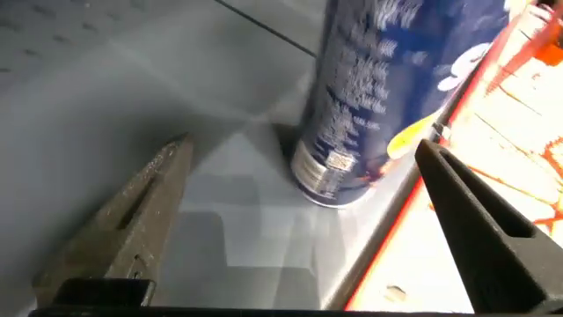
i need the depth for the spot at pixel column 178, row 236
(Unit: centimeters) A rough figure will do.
18
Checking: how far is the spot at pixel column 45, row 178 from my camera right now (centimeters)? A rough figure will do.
18
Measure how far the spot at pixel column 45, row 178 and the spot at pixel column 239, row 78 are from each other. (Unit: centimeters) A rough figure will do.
16
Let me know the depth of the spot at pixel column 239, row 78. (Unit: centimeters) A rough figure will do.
25
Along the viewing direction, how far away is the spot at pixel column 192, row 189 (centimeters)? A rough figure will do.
19
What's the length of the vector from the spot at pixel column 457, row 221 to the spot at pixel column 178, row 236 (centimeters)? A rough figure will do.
15
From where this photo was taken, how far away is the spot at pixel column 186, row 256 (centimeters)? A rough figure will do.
17
